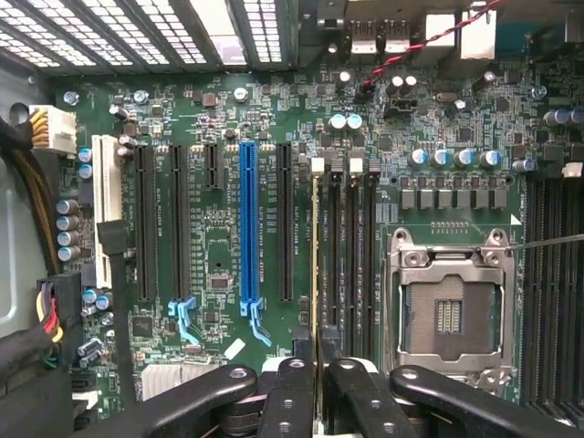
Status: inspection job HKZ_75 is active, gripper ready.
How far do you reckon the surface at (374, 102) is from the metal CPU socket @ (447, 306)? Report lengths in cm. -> Approx. 12.4 centimeters.
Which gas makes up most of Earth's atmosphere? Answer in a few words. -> Nitrogen gas
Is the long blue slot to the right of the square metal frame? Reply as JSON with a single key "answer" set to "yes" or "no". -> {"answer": "no"}
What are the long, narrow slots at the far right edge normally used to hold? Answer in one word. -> Memory
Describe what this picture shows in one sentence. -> A black gripper reaches over a green computer motherboard with several expansion slots, memory slots and a metal-framed CPU socket.
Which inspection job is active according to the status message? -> The active inspection job is HKZ_75.
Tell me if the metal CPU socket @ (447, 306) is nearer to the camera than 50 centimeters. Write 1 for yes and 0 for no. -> 1
